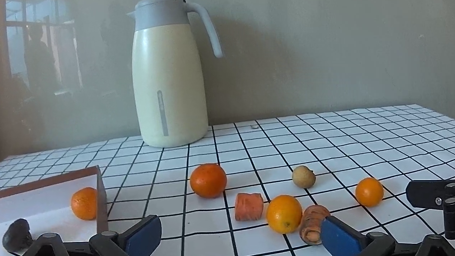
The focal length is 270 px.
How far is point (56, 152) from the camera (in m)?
0.513
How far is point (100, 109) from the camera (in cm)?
55.8
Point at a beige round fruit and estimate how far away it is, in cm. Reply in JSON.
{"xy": [303, 176], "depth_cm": 30.6}
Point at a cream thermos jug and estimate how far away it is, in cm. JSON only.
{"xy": [168, 75], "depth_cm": 43.2}
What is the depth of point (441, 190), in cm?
13.0
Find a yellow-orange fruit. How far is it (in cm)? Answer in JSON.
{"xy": [284, 214], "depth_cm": 23.1}
